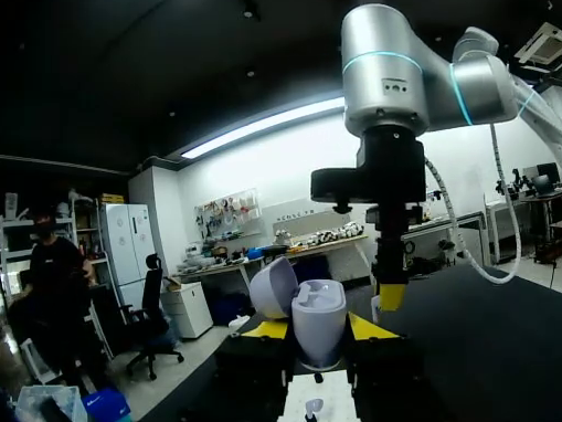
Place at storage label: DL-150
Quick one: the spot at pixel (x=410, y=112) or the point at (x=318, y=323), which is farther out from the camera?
The spot at pixel (x=410, y=112)
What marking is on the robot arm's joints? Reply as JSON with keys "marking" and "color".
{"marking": "ring-like stripes", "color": "light blue"}
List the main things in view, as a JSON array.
["robot arm", "gripper", "white cup-like objects", "office chair", "person", "workbench", "pegboard with tools", "ceiling light", "tall white cabinet", "shelves"]
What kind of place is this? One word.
Workshop
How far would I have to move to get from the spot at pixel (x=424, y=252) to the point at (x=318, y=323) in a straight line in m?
3.15m
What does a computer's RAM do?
Temporarily holds data in use
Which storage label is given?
DL-150
